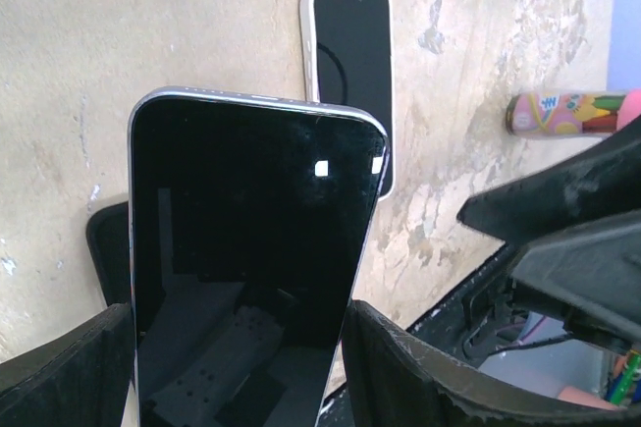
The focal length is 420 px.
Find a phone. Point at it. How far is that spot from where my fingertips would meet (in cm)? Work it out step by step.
Where the fingertips would meet: at (242, 311), depth: about 14.8 cm
Phone: at (256, 167), depth: about 11.8 cm
Ahead = object depth - fingertip depth = 11.8 - 14.8 = -3.0 cm
Right of the fingertips: about 0.6 cm
Down from the fingertips: about -4.5 cm
Straight-line distance = sqrt(ahead^2 + right^2 + down^2) = sqrt((-3.0)^2 + 0.6^2 + (-4.5)^2) = 5.4 cm
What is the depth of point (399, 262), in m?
0.38
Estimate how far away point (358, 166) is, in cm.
11.7
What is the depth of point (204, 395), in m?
0.15
